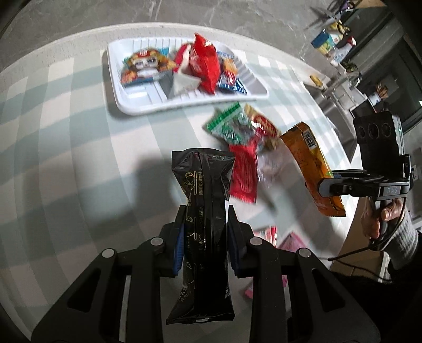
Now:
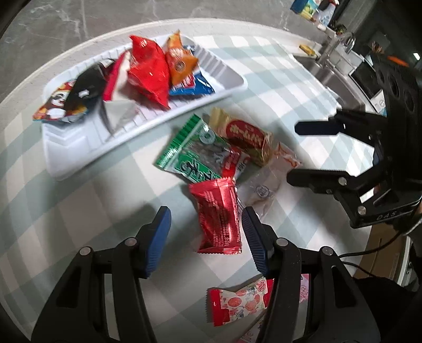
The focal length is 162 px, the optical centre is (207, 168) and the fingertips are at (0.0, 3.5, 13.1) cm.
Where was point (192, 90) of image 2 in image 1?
[231, 88]
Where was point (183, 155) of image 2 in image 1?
[225, 126]
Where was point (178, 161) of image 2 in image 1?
[222, 129]
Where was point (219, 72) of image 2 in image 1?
[250, 82]
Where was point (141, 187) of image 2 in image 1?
[192, 140]
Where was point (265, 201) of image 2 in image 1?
[274, 172]
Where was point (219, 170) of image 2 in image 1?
[247, 143]
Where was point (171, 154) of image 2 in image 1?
[217, 123]
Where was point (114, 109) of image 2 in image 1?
[180, 80]
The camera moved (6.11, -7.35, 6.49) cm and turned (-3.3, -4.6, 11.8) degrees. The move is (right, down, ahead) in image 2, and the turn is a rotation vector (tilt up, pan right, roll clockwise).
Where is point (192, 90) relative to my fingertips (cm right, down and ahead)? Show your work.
In image 1: (231, 88)
Lens distortion: too large to triangulate
Depth ≈ 21.8 cm
Right of the camera ≈ -2.2 cm
Down from the camera ≈ -11.3 cm
From the fingertips = (right, down, depth) − fingertips = (-2.2, -11.3, 21.8) − (0.0, 3.5, 13.1) = (-2.2, -14.8, 8.7) cm
Between the fingers? no
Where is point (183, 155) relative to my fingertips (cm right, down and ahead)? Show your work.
In image 1: (225, 126)
Lens distortion: small
Without the rotation = (225, 126) rotated by (3.3, 4.6, -11.8) degrees = (228, 111)
Shift in x = 228 − 183 = 45 px
Pixels from centre = 228 − 207 = 21 px
Depth = (focal length × move right − pixels from centre × move ahead) / shift = (162 × 6.11 − 21 × 6.49) / 45 = (989.82 − 136.29) / 45 = 853.53 / 45 = 19.0 cm
Right of the camera = (x − centre x) × depth / focal length = (183 − 207) × 19.0 / 162 = -2.8 cm
Down from the camera = (y − centre y) × depth / focal length = (155 − 168) × 19.0 / 162 = -1.5 cm
From the fingertips = (right, down, depth) − fingertips = (-2.8, -1.5, 19.0) − (0.0, 3.5, 13.1) = (-2.8, -5.0, 5.9) cm
Between the fingers? no
